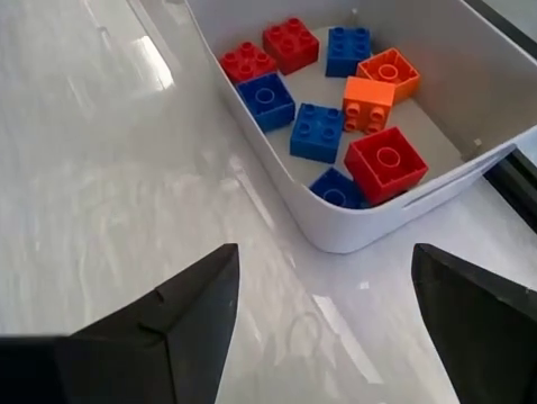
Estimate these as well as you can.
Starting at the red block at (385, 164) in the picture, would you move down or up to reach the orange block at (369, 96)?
up
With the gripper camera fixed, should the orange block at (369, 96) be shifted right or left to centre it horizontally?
left
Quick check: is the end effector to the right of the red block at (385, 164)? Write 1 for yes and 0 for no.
0
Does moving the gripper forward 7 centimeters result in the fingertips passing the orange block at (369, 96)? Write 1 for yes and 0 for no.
0
